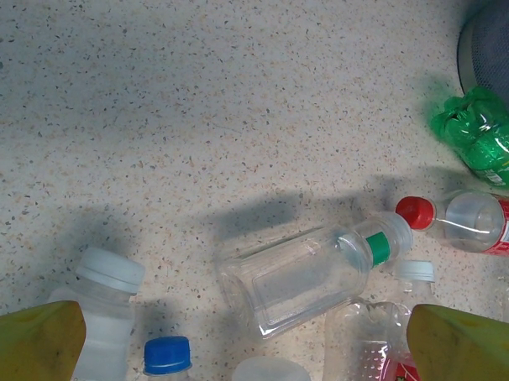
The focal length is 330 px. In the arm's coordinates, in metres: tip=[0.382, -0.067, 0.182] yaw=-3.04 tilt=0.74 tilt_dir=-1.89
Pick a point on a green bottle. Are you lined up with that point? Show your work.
Green bottle: at (472, 125)
Where the gripper would land if it went straight down: (168, 285)
Gap right in the picture ≈ 0.286 m
Gap up in the picture ≈ 0.152 m
Picture right, in the arm's axes = (cos(yaw), sin(yaw)) = (cos(-3.04), sin(-3.04)) = (-0.995, -0.101)
Picture up, in the arm's axes = (-sin(yaw), cos(yaw)) = (0.101, -0.995)
Move = gap right × picture right + gap up × picture up = 0.286 × (-0.995, -0.101) + 0.152 × (0.101, -0.995) = (-0.269, -0.180) m
Target = tip + move = (0.382, -0.067) + (-0.269, -0.180) = (0.113, -0.247) m
Distance to move = √((-0.269)² + (-0.180)²) = 0.324 m
Lined up (within 0.02 m)? 0.324 ≥ 0.02, so no
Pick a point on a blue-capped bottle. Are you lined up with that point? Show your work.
Blue-capped bottle: at (166, 361)
Where the gripper would land if it went straight down: (168, 285)
Gap right in the picture ≈ -0.004 m
Gap up in the picture ≈ -0.046 m
Picture right, in the arm's axes = (cos(yaw), sin(yaw)) = (cos(-3.04), sin(-3.04)) = (-0.995, -0.101)
Picture up, in the arm's axes = (-sin(yaw), cos(yaw)) = (0.101, -0.995)
Move = gap right × picture right + gap up × picture up = -0.004 × (-0.995, -0.101) + (-0.046) × (0.101, -0.995) = (-0.001, 0.046) m
Target = tip + move = (0.382, -0.067) + (-0.001, 0.046) = (0.381, -0.021) m
Distance to move = √((-0.001)² + 0.046²) = 0.046 m
Lined up (within 0.02 m)? 0.046 ≥ 0.02, so no
